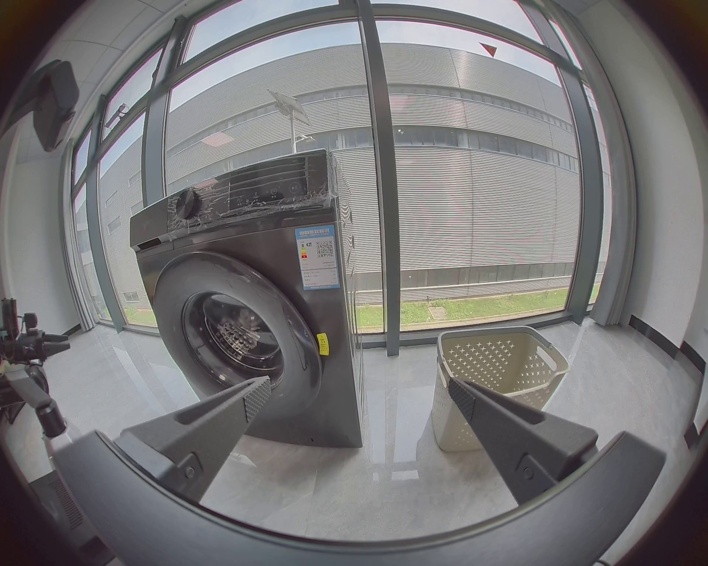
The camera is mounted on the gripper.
### Need depth of point [379, 229] from the camera. Round it.
91 cm

### For this image, determine the depth of point [325, 232]. Round it.
31 cm

### what is distance of point [383, 185] to the camera
Round it.
74 cm

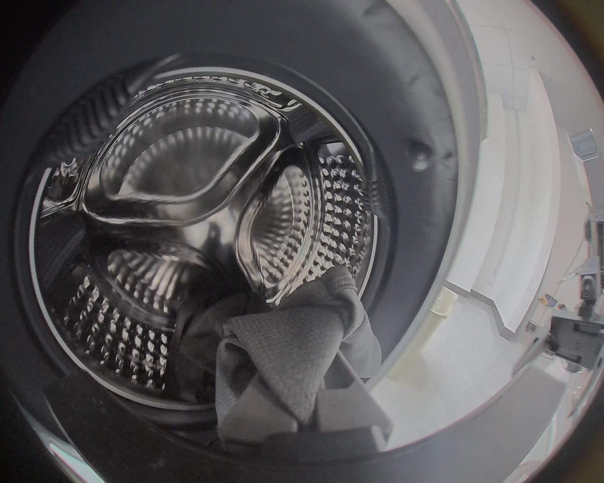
### Need depth of point [411, 361] from the camera. Round it.
45 cm

### For this image, determine the depth of point [209, 319]. Round it.
18 cm

### what is distance of point [388, 336] to the camera
Round it.
15 cm

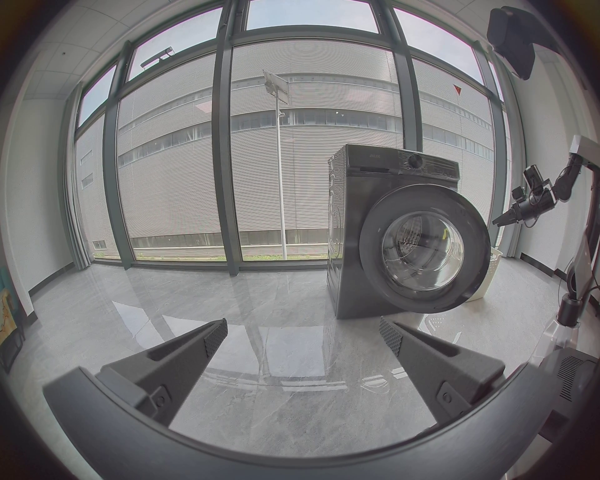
### Need depth of point [359, 227] from the camera. Round it.
63 cm

### For this image, determine the depth of point [417, 253]. Round it.
68 cm

### what is distance of point [372, 108] to the camera
Round it.
99 cm

